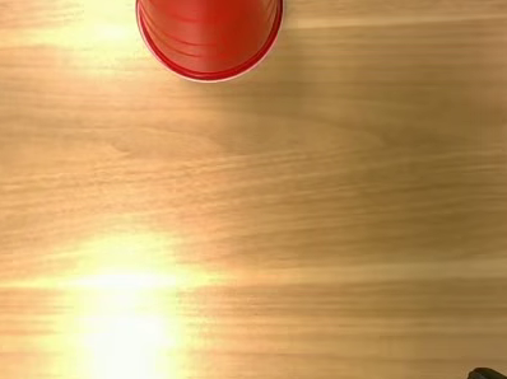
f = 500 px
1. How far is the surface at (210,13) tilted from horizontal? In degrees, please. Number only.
82
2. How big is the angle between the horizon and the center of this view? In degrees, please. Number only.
87
